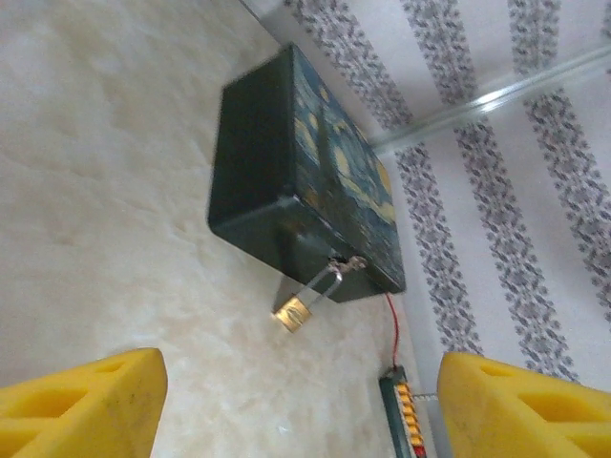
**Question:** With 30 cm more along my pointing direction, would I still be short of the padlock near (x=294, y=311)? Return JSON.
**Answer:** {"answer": false}

